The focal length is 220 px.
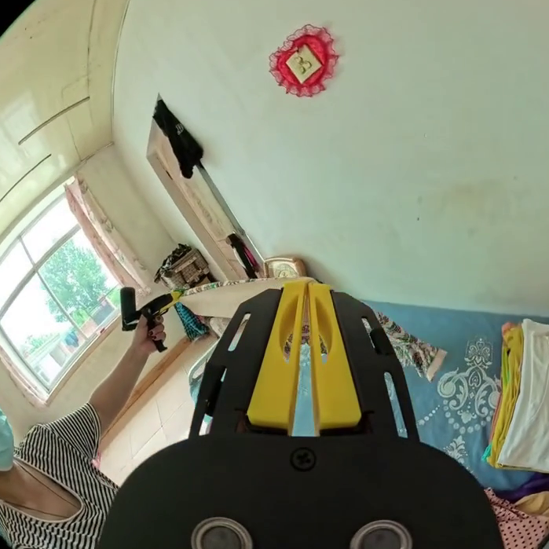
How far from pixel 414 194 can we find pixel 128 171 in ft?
10.715

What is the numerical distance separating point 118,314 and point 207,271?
61.69 inches

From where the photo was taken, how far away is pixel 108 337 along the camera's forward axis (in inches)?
96.77

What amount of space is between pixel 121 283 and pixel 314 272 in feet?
8.145

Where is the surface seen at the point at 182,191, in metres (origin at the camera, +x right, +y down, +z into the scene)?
(-0.836, -0.746, 1.843)

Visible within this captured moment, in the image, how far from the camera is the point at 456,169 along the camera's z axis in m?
0.386

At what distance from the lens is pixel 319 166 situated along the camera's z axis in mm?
695

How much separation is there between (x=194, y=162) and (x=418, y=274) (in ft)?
4.081

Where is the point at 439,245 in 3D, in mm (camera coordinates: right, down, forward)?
(489, -97, 539)

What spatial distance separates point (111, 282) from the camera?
8.486 feet

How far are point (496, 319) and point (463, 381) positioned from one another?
0.830 feet

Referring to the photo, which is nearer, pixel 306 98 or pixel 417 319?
pixel 306 98

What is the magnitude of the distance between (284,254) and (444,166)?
886mm

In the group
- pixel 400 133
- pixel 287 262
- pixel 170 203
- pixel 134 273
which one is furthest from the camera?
pixel 134 273

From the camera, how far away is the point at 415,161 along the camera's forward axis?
45.9 centimetres

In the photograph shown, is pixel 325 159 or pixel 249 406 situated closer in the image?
pixel 249 406

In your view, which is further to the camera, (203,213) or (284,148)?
(203,213)

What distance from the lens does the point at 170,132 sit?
1.080 m

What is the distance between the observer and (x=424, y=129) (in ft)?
1.280

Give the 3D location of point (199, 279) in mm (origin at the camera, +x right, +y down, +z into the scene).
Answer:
(-805, 49, 2294)

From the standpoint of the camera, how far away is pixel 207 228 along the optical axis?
195.3 cm

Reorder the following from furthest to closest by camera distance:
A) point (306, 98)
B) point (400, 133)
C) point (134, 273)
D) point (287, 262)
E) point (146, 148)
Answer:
1. point (134, 273)
2. point (146, 148)
3. point (287, 262)
4. point (306, 98)
5. point (400, 133)

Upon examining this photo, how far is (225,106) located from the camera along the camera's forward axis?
788 millimetres
